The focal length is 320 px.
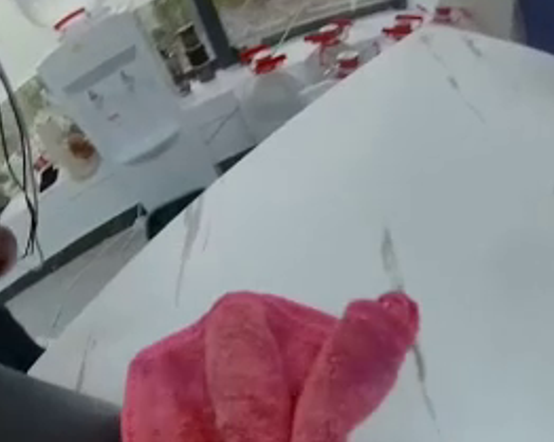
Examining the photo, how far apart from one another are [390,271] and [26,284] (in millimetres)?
2181

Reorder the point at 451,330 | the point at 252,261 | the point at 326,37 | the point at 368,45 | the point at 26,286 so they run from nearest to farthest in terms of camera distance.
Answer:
the point at 451,330, the point at 252,261, the point at 368,45, the point at 326,37, the point at 26,286

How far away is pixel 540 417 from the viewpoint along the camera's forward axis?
105 millimetres

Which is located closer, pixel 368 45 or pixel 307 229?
pixel 307 229

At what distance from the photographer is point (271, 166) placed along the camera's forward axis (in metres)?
0.266

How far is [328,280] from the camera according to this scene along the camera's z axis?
18.4 cm

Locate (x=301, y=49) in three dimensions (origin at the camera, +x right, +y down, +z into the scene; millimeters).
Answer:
(81, -600, 1085)

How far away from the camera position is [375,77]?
31.8 cm

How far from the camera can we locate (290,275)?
0.193m

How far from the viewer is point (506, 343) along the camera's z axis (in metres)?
0.132

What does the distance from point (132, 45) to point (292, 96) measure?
53.8 centimetres

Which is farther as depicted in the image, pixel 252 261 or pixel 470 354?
pixel 252 261

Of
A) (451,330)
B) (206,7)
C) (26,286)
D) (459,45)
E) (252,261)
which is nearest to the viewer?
(451,330)

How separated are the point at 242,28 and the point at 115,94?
89.4 cm

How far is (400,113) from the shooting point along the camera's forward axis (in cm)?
26.9

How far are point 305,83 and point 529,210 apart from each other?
1002 mm

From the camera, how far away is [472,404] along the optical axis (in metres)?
0.119

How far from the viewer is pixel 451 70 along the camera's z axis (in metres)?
0.297

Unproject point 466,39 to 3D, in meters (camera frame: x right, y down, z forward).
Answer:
(0.219, -0.226, 0.336)

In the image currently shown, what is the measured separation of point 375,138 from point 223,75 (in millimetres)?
1375

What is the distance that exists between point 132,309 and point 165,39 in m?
1.558

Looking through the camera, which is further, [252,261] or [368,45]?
[368,45]

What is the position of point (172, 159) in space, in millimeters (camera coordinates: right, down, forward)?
(-427, -260, 1300)
